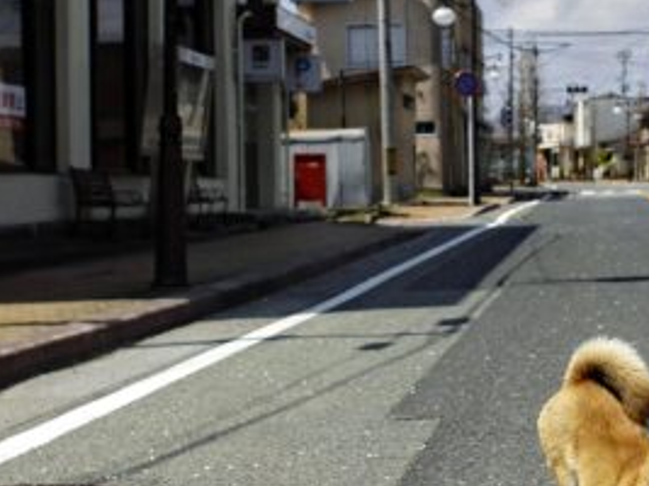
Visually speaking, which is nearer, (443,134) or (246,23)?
(246,23)

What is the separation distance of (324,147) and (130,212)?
19.2 meters

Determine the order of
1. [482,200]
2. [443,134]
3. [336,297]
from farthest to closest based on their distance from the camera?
[443,134]
[482,200]
[336,297]

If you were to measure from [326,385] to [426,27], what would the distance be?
185 feet

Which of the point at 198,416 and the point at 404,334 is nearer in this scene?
the point at 198,416

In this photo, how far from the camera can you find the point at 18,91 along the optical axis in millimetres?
20384

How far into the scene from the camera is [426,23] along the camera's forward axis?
64082mm

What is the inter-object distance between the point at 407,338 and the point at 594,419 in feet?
21.5

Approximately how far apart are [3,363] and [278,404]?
2107 mm

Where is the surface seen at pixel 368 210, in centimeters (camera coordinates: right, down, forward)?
(116, -87, 3848)

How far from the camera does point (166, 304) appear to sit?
12924 mm

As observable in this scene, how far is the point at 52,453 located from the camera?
700 centimetres

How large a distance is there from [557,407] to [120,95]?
67.5ft

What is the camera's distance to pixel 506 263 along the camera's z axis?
19.2 meters

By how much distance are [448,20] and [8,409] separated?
38578 millimetres

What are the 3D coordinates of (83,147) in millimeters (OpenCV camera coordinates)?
(-3619, -1449, 22063)

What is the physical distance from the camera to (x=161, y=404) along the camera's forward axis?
332 inches

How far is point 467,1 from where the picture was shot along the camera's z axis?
76.2 metres

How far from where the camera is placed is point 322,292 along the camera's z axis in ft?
52.3

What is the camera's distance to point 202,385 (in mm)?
9151

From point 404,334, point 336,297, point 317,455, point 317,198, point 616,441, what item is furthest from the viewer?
point 317,198

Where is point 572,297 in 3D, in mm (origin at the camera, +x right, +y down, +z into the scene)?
(2390, 527, 14010)

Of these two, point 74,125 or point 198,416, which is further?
point 74,125
